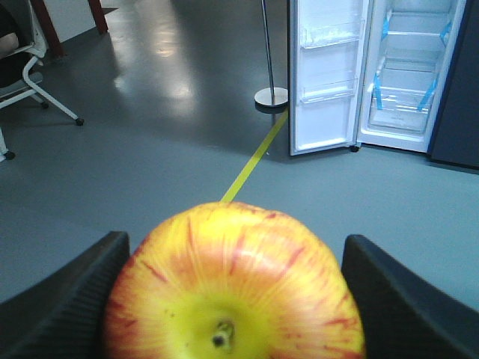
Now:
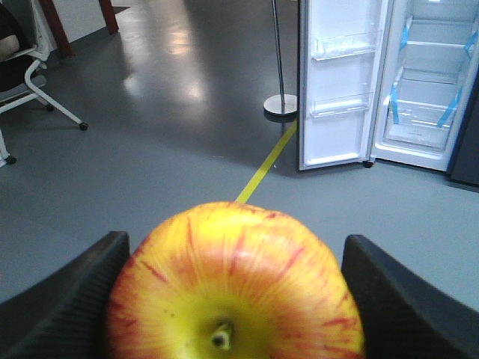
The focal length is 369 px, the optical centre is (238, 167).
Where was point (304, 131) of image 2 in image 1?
[294, 117]
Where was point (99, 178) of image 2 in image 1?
[98, 169]
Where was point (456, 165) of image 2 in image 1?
[435, 146]
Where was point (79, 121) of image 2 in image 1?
[75, 117]
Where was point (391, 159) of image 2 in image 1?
[375, 143]
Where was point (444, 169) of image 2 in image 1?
[425, 150]
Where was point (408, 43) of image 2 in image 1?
[388, 33]
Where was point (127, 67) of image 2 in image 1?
[119, 65]
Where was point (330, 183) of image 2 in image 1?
[320, 167]
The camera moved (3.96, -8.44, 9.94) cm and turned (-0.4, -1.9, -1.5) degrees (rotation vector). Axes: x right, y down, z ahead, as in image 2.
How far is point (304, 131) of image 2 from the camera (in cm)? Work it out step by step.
In image 1: (294, 117)
Lens distortion: small
Without the rotation = (294, 117) rotated by (0.4, 1.9, 1.5) degrees = (308, 116)
Parallax in y = 116 - 131 = -15 px
Pixels from centre = 116 - 167 = -51 px
Depth = (focal length * move down - pixels from centre * move ahead) / parallax = (369 * (-8.44) - (-51) * 9.94) / (-15) = (-3114.36 - (-506.94)) / (-15) = -2607.42 / (-15) = 173.8 cm
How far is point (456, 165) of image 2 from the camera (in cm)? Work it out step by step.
In image 1: (435, 146)
Lens distortion: small
Without the rotation = (435, 146) rotated by (0.4, 1.9, 1.5) degrees = (452, 148)
Parallax in y = 148 - 165 = -17 px
Pixels from centre = 148 - 167 = -19 px
Depth = (focal length * move down - pixels from centre * move ahead) / parallax = (369 * (-8.44) - (-19) * 9.94) / (-17) = (-3114.36 - (-188.86)) / (-17) = -2925.5 / (-17) = 172.1 cm
